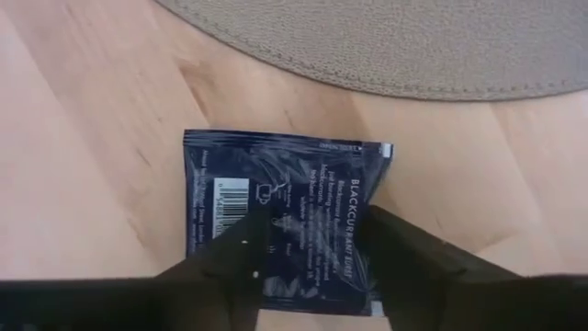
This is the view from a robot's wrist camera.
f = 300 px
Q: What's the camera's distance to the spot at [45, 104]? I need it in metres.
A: 0.097 m
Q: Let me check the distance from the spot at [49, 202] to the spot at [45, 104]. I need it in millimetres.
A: 33 mm
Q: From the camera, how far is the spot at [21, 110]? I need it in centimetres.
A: 9.8 cm
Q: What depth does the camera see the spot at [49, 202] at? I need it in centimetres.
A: 10.1 cm
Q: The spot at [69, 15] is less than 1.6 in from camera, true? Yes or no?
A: No
